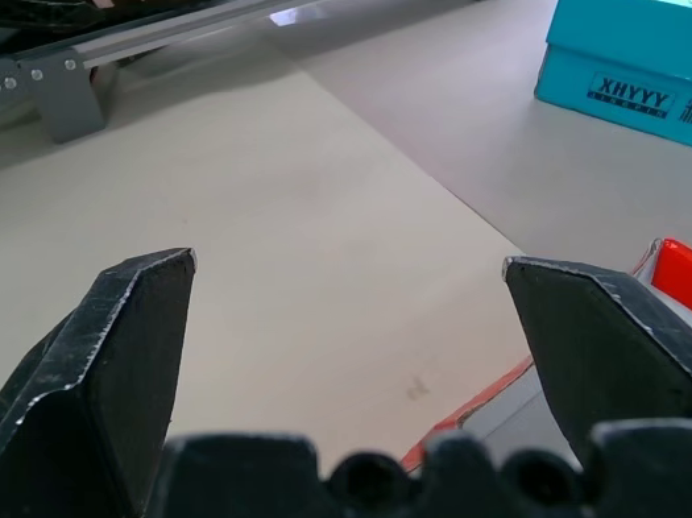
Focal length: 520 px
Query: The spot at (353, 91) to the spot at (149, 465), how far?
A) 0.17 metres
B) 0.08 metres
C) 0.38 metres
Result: C
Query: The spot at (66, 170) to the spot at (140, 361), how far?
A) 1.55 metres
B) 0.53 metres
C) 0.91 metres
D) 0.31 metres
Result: D
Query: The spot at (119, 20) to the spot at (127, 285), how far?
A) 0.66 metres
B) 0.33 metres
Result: B
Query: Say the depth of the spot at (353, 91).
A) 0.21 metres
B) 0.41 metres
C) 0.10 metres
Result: B
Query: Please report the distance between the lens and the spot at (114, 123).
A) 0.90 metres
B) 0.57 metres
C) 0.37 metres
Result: C
